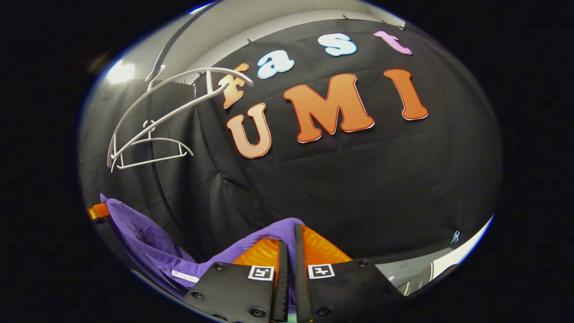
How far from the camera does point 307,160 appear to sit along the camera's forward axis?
2.351 ft

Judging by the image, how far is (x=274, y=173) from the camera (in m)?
0.822

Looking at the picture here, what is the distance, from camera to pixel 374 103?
1.673ft

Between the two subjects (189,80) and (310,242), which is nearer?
(310,242)

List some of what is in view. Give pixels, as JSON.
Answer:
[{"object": "garment", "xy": [148, 237]}, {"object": "pale floor strip", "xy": [453, 255]}]

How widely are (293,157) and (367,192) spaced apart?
43.8 cm

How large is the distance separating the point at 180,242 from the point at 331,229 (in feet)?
3.810

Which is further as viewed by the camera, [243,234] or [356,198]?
[243,234]

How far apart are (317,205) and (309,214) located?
0.099m

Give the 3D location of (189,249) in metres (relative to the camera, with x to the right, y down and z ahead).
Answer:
(-0.819, 0.792, 0.766)

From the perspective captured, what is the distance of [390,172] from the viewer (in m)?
0.563

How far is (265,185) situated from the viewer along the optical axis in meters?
0.876

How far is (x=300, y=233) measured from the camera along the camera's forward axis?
0.387 ft

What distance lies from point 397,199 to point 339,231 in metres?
0.408

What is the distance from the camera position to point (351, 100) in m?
0.546

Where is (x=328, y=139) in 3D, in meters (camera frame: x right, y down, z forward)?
(0.189, -0.137, 0.645)

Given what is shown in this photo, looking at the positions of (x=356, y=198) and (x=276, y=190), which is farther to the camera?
(x=276, y=190)

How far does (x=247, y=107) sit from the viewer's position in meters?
0.771
